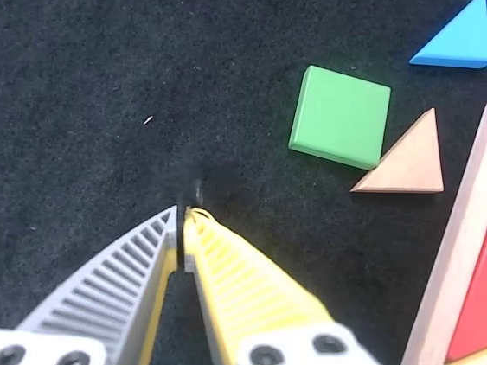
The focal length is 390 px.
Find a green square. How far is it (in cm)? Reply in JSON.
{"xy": [342, 109], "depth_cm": 15.6}
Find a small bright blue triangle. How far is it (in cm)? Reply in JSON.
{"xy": [458, 46], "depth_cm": 16.6}
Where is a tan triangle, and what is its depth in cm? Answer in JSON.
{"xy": [409, 168], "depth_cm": 15.4}
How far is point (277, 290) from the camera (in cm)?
9.5
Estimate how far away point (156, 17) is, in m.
0.172
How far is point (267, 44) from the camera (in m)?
0.171
